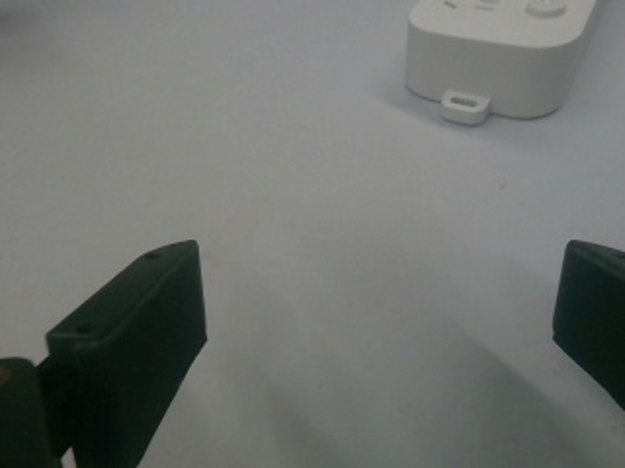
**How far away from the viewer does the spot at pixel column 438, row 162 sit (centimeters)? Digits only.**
16.1

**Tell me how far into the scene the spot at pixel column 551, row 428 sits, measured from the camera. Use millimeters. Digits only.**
99

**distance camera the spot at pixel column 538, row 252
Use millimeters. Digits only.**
130

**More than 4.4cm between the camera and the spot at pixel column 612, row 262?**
Yep.

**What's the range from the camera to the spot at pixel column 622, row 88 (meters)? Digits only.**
0.173

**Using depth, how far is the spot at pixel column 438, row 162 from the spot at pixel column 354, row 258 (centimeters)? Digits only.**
5.4

